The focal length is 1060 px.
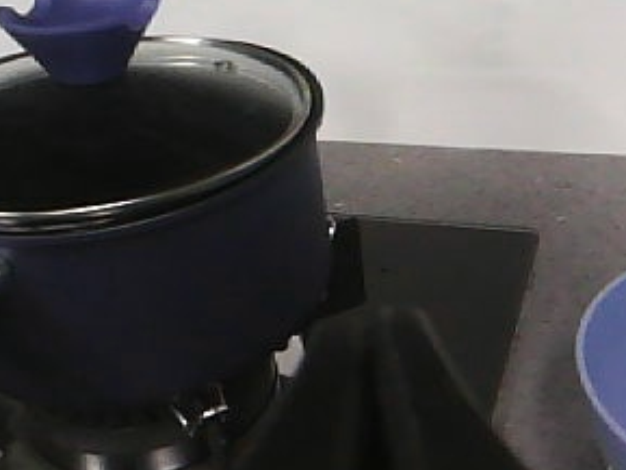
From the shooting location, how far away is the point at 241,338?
40.4 cm

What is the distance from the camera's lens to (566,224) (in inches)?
23.28

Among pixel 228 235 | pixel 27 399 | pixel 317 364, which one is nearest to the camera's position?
pixel 317 364

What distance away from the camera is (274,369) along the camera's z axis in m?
0.472

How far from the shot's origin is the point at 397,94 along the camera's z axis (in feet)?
2.210

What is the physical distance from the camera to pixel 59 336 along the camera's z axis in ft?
1.256

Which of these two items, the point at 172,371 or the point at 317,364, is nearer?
the point at 317,364

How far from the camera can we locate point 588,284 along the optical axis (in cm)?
54.3

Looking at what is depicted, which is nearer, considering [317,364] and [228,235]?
[317,364]

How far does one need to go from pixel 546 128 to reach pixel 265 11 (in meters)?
0.193

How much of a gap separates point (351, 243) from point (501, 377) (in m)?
0.092

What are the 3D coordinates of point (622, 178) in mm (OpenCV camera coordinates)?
(184, -33, 623)

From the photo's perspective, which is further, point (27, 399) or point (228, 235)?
point (27, 399)

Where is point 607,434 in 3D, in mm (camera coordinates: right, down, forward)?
(98, 66, 360)

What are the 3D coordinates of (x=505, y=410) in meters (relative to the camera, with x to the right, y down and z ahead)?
(0.085, 0.077, 0.478)

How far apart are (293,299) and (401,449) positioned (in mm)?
332

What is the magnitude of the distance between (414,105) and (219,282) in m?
0.321

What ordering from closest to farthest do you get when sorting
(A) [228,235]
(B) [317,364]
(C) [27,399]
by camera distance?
(B) [317,364] < (A) [228,235] < (C) [27,399]

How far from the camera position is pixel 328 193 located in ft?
2.144

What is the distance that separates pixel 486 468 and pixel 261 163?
0.300 meters

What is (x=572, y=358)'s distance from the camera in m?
0.501

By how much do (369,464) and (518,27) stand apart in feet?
1.845

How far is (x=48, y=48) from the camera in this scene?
0.402 m
